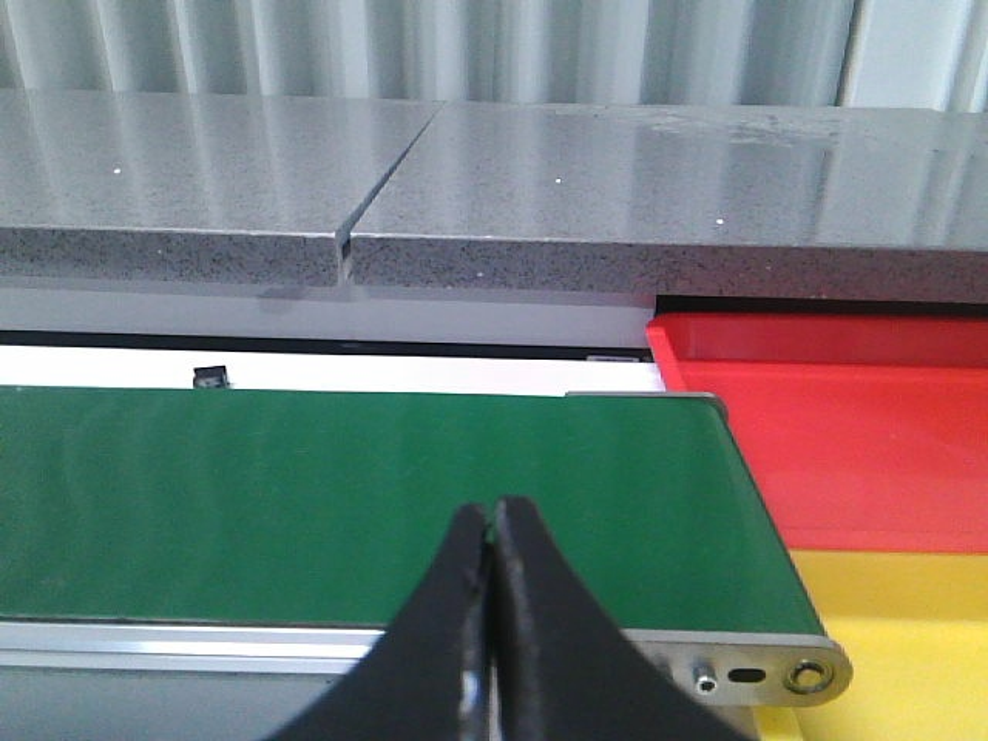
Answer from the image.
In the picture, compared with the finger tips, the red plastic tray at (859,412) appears higher.
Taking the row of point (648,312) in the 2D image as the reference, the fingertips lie below it.
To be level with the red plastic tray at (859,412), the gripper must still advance 354 millimeters.
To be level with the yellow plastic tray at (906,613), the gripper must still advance 176 millimeters.
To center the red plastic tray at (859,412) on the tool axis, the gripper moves 233 millimeters to the right and 139 millimeters down.
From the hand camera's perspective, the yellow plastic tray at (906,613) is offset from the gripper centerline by 152 millimeters down.
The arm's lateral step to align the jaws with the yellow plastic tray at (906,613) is 177 millimeters to the right.
